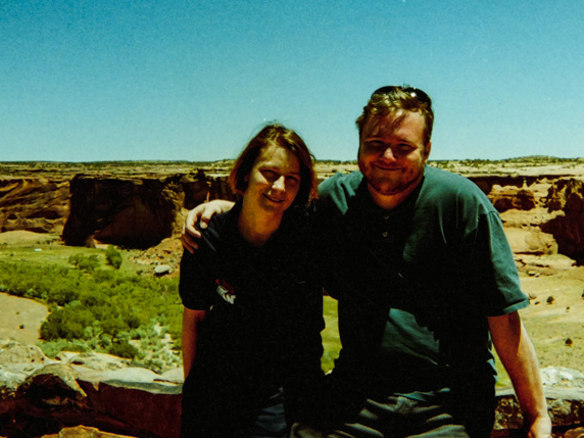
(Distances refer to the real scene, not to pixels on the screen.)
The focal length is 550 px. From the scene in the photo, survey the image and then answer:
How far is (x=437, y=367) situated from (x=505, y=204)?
106ft

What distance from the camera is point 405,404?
7.15 ft

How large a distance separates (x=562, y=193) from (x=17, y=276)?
2833 centimetres

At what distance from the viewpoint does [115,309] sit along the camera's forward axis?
19.7 metres

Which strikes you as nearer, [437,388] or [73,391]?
[437,388]

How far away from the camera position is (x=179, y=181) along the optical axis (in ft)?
128

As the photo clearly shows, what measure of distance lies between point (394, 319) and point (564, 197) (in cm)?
3214

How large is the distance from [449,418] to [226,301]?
1070mm

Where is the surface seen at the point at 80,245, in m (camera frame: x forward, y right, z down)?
(41.89, -15.73, 1.92)

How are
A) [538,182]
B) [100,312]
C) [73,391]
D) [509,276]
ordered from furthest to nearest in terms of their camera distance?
[538,182] > [100,312] > [73,391] > [509,276]

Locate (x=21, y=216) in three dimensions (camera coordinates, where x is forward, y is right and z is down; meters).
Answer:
(42.38, -20.22, -0.22)

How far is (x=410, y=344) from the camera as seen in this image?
7.27ft

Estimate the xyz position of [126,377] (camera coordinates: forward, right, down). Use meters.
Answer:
(3.52, -1.03, 0.98)

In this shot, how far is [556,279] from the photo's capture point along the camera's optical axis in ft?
81.1

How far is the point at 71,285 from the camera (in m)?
22.9

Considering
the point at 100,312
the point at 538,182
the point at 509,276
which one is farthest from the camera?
the point at 538,182

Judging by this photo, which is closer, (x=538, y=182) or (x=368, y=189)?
(x=368, y=189)

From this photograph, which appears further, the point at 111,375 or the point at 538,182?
the point at 538,182

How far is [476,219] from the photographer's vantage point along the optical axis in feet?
7.16

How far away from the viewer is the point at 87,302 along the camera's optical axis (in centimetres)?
2078

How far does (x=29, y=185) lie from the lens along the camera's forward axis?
140 feet

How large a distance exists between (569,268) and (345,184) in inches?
1057

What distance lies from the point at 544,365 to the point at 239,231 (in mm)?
13862
